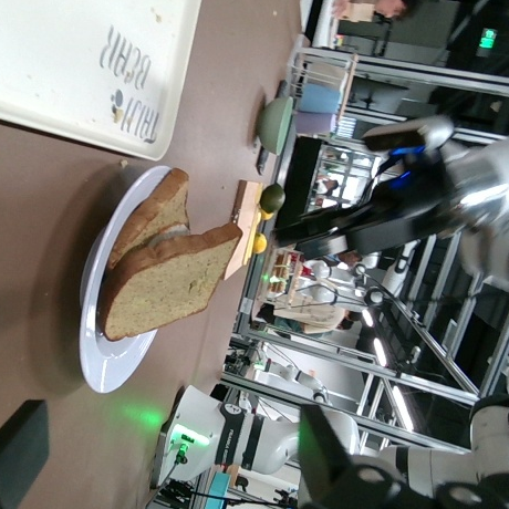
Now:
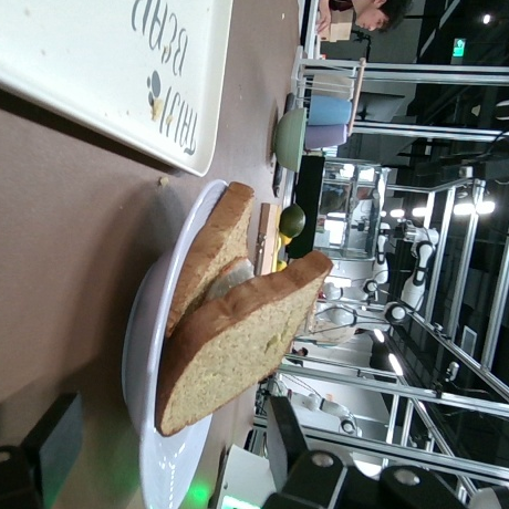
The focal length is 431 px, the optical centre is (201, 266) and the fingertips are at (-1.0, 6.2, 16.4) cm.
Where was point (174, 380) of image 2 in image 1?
[113, 297]
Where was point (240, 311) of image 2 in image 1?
[161, 256]
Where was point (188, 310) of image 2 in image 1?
[127, 253]
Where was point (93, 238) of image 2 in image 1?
[64, 200]
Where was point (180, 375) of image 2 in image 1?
[117, 294]
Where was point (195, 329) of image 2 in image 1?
[128, 264]
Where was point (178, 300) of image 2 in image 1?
[121, 245]
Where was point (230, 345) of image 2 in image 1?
[156, 280]
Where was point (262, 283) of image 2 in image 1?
[183, 240]
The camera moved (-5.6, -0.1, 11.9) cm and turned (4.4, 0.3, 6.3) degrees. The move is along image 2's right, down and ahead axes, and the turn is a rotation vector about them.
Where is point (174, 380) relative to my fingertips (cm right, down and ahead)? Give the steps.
Same point in image 1: (113, 297)
Lens distortion: small
With the camera's turn undone = (113, 297) rotated by (-4.4, -0.3, -6.3) degrees = (116, 340)
Shift in x = 116 - 174 = -58 px
Pixels from centre = 116 - 201 = -85 px
Depth = (focal length · move right - pixels from centre · move ahead) / shift = (431 · (-5.6) - (-85) · 11.9) / (-58) = (-2413.6 - (-1011.5)) / (-58) = -1402.1 / (-58) = 24.2 cm
Right of the camera = (x - centre x) · depth / focal length = (174 - 201) · 24.2 / 431 = -1.5 cm
Down from the camera = (y - centre y) · depth / focal length = (380 - 266) · 24.2 / 431 = 6.4 cm
Offset = (right, down, depth) - fingertips = (-1.5, 6.4, 24.2) - (-1.0, 6.2, 16.4) = (-0.5, 0.2, 7.8) cm
Would the fingertips close on that exact spot? no
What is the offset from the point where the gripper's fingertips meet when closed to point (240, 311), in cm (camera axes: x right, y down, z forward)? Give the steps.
Same point in image 1: (161, 256)
Lens distortion: small
With the camera's turn undone = (161, 256) rotated by (-4.4, -0.3, -6.3) degrees = (160, 294)
Shift in x = 160 - 240 = -80 px
Pixels from centre = 160 - 201 = -41 px
Depth = (focal length · move right - pixels from centre · move ahead) / shift = (431 · (-5.6) - (-41) · 11.9) / (-80) = (-2413.6 - (-487.9)) / (-80) = -1925.7 / (-80) = 24.1 cm
Right of the camera = (x - centre x) · depth / focal length = (240 - 201) · 24.1 / 431 = 2.2 cm
Down from the camera = (y - centre y) · depth / focal length = (311 - 266) · 24.1 / 431 = 2.5 cm
Offset = (right, down, depth) - fingertips = (2.2, 2.5, 24.1) - (-1.0, 6.2, 16.4) = (3.2, -3.7, 7.7) cm
Would the fingertips close on that exact spot? no
